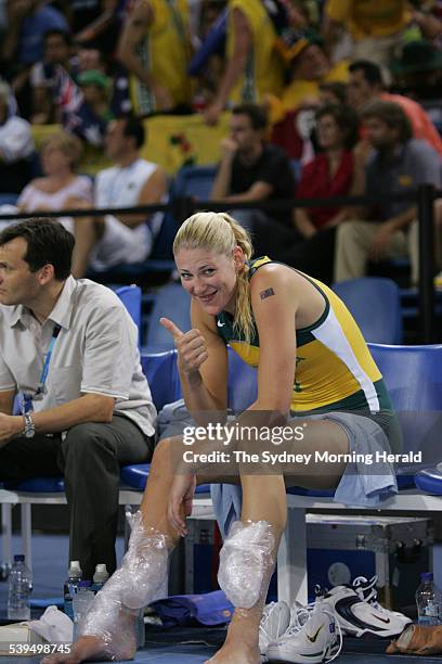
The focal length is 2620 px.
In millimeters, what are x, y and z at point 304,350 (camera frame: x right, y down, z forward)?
(234, 53, 7328)

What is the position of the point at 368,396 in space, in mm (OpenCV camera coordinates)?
(419, 183, 7434)

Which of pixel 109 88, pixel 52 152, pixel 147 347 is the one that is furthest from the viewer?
pixel 109 88

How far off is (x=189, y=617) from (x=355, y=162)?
567cm

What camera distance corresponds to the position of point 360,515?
8891 mm

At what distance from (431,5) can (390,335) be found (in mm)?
5283

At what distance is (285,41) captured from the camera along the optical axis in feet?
54.1

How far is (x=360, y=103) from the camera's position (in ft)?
47.8

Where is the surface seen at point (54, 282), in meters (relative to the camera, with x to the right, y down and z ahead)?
(-0.54, -0.16, 8.57)

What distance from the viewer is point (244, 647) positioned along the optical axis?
6437mm

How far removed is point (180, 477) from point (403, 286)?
5982mm

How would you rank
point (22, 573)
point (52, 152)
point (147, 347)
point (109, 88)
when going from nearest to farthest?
point (22, 573)
point (147, 347)
point (52, 152)
point (109, 88)

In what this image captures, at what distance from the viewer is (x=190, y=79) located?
703 inches

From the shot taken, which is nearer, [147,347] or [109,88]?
[147,347]

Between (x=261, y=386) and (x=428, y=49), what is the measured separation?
9.10 m

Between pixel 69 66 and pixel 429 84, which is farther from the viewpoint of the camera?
pixel 69 66

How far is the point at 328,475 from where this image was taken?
716 centimetres

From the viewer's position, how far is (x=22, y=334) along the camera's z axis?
341 inches

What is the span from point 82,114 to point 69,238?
920cm

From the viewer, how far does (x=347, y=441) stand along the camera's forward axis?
7.12m

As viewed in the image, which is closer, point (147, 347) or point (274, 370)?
point (274, 370)

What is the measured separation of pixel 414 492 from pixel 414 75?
29.4 ft

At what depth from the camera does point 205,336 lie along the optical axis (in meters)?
7.55
